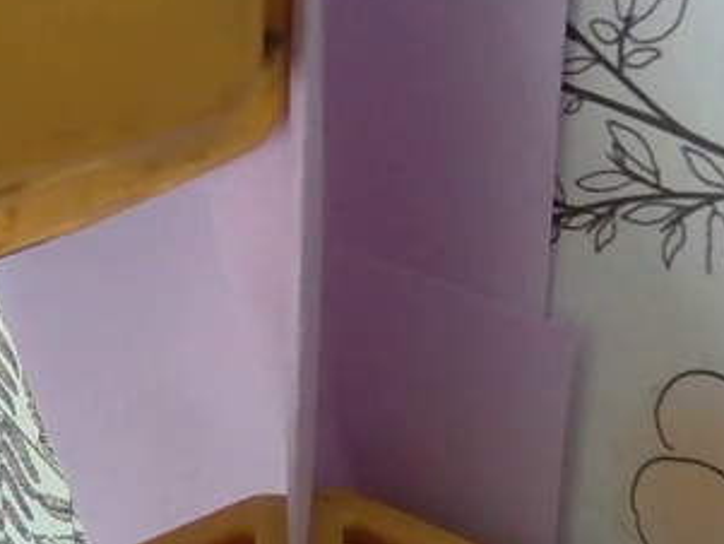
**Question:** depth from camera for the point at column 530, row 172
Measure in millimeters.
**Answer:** 80 millimetres

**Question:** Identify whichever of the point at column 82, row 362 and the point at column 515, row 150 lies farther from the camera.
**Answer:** The point at column 82, row 362

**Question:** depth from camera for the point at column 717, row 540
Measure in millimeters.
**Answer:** 73 millimetres

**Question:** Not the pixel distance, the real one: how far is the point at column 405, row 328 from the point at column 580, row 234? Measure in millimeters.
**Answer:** 21 millimetres

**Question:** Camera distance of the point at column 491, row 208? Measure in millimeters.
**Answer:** 83 millimetres

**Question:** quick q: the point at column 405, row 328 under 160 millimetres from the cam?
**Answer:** Yep

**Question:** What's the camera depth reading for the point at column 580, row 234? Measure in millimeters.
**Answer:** 78 millimetres

